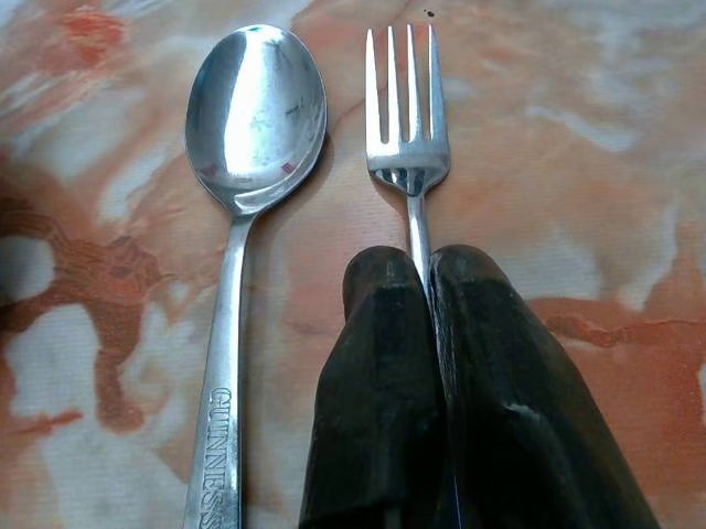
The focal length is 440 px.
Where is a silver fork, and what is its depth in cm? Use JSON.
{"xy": [415, 164], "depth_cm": 12.6}
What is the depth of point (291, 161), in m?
0.122
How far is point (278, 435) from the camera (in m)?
0.097
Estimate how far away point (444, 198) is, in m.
0.124
